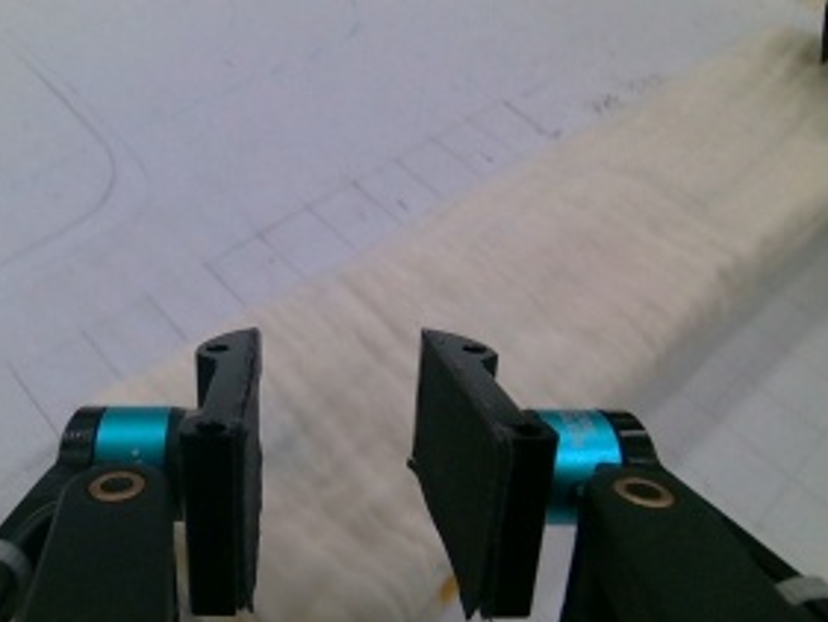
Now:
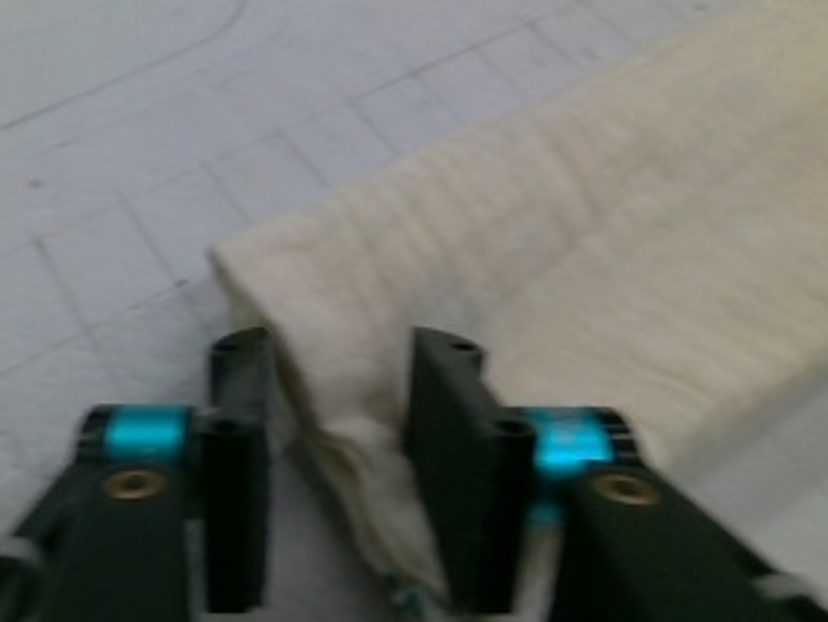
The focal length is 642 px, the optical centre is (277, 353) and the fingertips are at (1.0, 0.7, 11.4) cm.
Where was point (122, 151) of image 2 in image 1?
[11, 327]
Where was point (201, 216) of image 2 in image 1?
[82, 379]
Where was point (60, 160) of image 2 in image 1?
out of view
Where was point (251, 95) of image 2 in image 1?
[122, 266]
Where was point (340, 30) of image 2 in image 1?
[196, 201]
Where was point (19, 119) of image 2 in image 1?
out of view
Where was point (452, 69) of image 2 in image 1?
[290, 228]
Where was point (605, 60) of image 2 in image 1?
[414, 211]
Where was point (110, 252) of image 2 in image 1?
[4, 420]
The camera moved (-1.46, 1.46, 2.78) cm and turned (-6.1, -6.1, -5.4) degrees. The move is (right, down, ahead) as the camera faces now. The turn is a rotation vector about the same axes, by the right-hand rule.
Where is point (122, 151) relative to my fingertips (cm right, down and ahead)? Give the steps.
Match in image 1: (11, 327)
Lens distortion: small
Without the rotation = (11, 327) rotated by (6.1, 6.1, 5.4) degrees = (92, 239)
Parallax in y = 239 − 151 = 88 px
Pixels from centre = 239 − 353 = -114 px
Depth = (focal length × move down − pixels from centre × move ahead) / parallax = (642 × 1.46 − (-114) × 2.78) / 88 = (937.32 − (-316.92)) / 88 = 1254.24 / 88 = 14.3 cm
Right of the camera = (x − centre x) × depth / focal length = (122 − 277) × 14.3 / 642 = -3.5 cm
Down from the camera = (y − centre y) × depth / focal length = (151 − 353) × 14.3 / 642 = -4.5 cm
Offset = (right, down, depth) − fingertips = (-3.5, -4.5, 14.3) − (1.0, 0.7, 11.4) = (-4.5, -5.2, 2.9) cm
If I closed now, would that point be between the fingertips? no
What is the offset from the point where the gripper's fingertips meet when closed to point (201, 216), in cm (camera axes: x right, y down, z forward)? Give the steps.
Match in image 1: (82, 379)
Lens distortion: small
Without the rotation = (82, 379) rotated by (6.1, 6.1, 5.4) degrees = (156, 296)
Parallax in y = 296 − 216 = 80 px
Pixels from centre = 296 − 353 = -57 px
Depth = (focal length × move down − pixels from centre × move ahead) / parallax = (642 × 1.46 − (-57) × 2.78) / 80 = (937.32 − (-158.46)) / 80 = 1095.78 / 80 = 13.7 cm
Right of the camera = (x − centre x) × depth / focal length = (201 − 277) × 13.7 / 642 = -1.6 cm
Down from the camera = (y − centre y) × depth / focal length = (216 − 353) × 13.7 / 642 = -2.9 cm
Offset = (right, down, depth) − fingertips = (-1.6, -2.9, 13.7) − (1.0, 0.7, 11.4) = (-2.6, -3.6, 2.3) cm
If I closed now, would that point be between the fingertips? no
